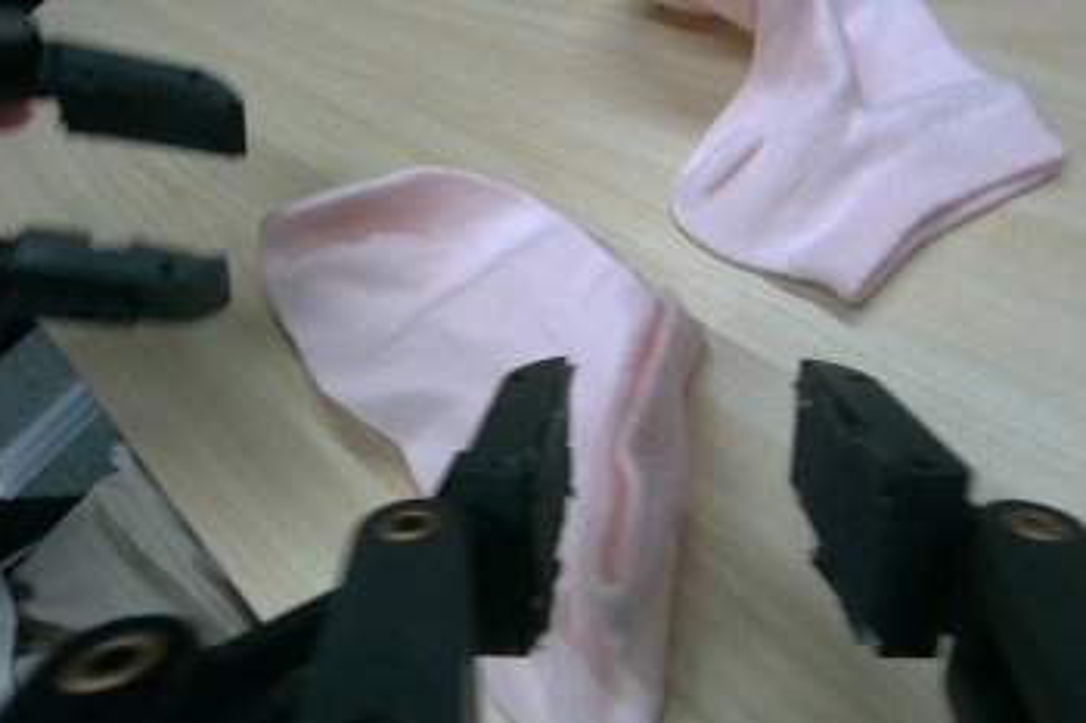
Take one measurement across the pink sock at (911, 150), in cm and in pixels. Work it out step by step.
True span ≈ 9.0 cm
Edge pixels: (696, 150), (1062, 150)
Span in the image = 1062 - 696 = 366 px
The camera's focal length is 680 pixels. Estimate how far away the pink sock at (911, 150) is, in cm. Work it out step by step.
Distance from the camera = focal length * true span / span in the image = 680 * 9.0 / 366 = 16.7 cm
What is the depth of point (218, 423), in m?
0.199
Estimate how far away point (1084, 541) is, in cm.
6.5
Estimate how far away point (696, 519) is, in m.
0.147
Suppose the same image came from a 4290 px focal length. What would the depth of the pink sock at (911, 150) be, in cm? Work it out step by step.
Distance from the camera = focal length * true span / span in the image = 4290 * 9.0 / 366 = 105.5 cm
